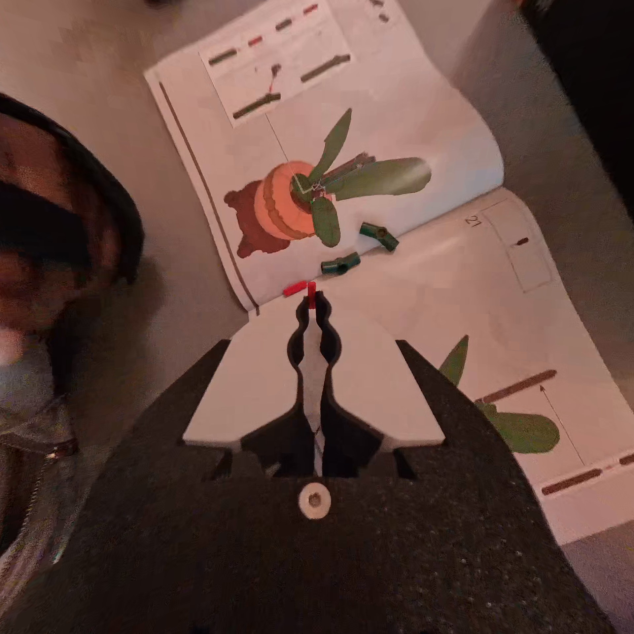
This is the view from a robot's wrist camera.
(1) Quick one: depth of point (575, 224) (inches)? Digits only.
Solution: 6.1
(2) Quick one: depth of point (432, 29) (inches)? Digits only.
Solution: 6.9
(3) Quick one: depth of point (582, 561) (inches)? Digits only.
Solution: 5.7
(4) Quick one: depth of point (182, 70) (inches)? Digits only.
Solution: 7.7
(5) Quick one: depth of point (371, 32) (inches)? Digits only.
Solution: 7.1
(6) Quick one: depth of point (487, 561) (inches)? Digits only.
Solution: 1.7
